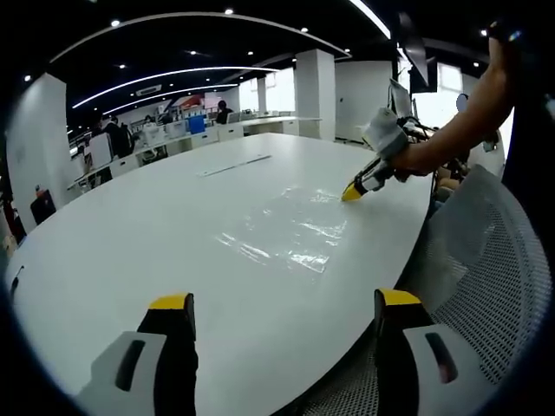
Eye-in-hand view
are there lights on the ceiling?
yes, there are lights on the dark ceiling.

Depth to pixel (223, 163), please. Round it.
0.7 m

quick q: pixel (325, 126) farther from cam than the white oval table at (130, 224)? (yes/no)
Yes

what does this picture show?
it's a wide-angle view of a white table in an office, with a clear plastic bag lying on it and an arm reaching in with a yellow-tipped gripper.

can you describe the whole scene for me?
a big white table fills most of the view, with some see-through plastic and a thin stick-like item on it. an arm comes in from the right with a yellow-tipped gripper, and two more yellow-tipped jaws show at the bottom edge. behind the table there's an office with desks, pillars, bright windows and a dark ceiling.

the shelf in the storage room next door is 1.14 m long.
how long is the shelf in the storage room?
the shelf in the storage room is 1.14 m long.

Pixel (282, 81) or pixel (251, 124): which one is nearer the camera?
Pixel (251, 124)

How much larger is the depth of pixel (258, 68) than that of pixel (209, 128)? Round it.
2.5 m

